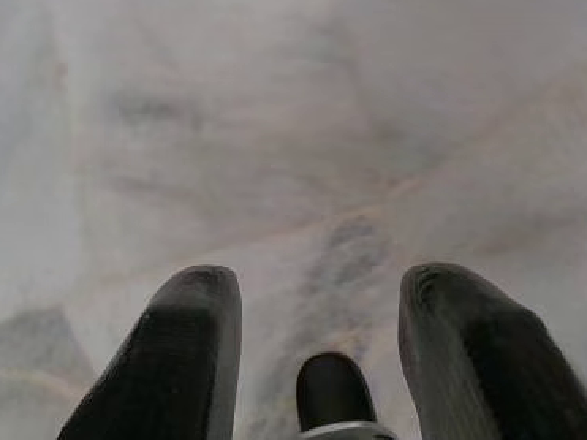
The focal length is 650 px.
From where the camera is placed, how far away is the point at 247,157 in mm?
669

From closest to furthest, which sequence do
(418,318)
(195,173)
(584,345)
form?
(418,318) → (584,345) → (195,173)

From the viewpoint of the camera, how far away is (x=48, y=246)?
0.697m

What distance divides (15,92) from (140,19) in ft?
0.568

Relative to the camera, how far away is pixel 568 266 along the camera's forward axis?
604 millimetres

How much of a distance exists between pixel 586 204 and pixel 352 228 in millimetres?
221

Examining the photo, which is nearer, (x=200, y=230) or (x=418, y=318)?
(x=418, y=318)

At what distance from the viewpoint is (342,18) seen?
0.674 metres

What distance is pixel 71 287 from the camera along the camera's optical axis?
26.91 inches

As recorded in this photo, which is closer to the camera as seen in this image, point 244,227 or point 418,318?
point 418,318

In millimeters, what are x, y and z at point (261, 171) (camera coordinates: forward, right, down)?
(664, -34, -49)

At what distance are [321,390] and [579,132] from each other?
1.137ft

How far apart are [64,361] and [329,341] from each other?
0.943 feet

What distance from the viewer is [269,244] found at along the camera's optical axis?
651 mm

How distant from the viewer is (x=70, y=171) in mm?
706

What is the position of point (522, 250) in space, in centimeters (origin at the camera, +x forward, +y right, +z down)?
(61.2, 21.6, 3.0)

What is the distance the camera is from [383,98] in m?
0.653

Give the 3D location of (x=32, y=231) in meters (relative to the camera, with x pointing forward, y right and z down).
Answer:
(0.705, -0.293, 0.014)

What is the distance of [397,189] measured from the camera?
0.637 metres

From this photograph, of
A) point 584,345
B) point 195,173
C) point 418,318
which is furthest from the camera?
point 195,173

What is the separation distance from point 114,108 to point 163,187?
0.362 ft

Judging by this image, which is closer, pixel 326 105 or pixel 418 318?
pixel 418 318

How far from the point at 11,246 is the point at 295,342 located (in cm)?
34.0
